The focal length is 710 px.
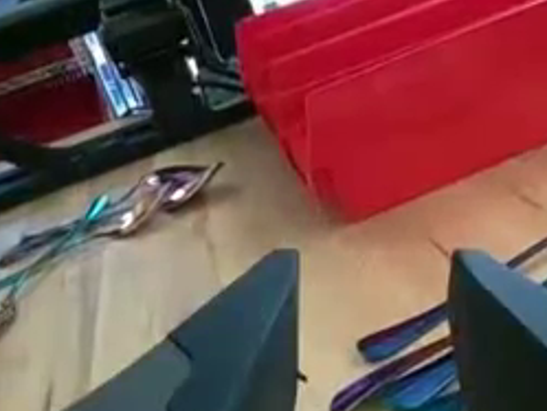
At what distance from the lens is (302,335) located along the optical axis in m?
0.385

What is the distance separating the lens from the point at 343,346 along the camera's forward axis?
1.203ft

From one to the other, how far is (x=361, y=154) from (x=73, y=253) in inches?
10.79

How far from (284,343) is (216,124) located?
67.1 cm

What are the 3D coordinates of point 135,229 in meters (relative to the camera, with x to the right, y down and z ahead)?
(-0.112, 0.019, 0.590)

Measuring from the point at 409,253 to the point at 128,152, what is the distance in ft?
1.322

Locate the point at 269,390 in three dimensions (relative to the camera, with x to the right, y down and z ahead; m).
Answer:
(0.000, 0.019, 0.075)

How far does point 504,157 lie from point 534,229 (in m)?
0.081

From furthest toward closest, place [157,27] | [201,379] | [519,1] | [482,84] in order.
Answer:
[157,27], [519,1], [482,84], [201,379]

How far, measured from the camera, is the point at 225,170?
632 mm

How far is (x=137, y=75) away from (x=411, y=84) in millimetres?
371

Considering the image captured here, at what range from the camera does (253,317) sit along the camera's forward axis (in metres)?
0.080

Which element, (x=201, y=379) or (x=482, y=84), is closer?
(x=201, y=379)

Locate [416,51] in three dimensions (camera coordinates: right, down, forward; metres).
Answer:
(0.082, -0.088, 0.400)

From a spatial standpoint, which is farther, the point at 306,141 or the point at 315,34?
the point at 315,34

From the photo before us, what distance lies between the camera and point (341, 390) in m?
0.340

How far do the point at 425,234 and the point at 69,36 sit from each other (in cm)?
73.6

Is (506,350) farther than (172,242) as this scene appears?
No

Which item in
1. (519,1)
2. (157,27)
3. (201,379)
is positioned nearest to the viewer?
(201,379)

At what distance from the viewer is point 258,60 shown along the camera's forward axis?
613mm

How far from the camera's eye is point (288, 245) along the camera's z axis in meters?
0.478

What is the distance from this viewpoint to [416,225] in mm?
443

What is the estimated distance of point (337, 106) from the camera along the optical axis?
407 millimetres
